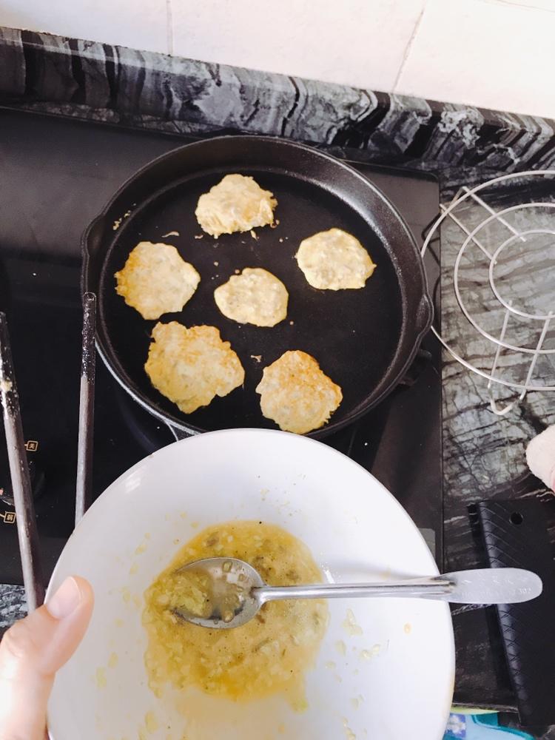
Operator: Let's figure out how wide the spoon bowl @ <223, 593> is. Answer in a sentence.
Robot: The spoon bowl @ <223, 593> is approximately 4.5 cm in width.
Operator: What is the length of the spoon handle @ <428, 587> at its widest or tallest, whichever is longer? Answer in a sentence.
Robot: A ruler laid along the spoon handle @ <428, 587> would read about 15.6 cm.
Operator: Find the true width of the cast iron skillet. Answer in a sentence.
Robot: To fit around the cast iron skillet, the fingers should spread 27.6 cm.
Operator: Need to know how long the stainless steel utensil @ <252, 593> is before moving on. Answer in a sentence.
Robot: The real-world length of the stainless steel utensil @ <252, 593> comes to approximately 20.6 cm.
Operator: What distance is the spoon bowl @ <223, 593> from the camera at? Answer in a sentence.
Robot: The camera is separated from the spoon bowl @ <223, 593> by 49.5 cm.
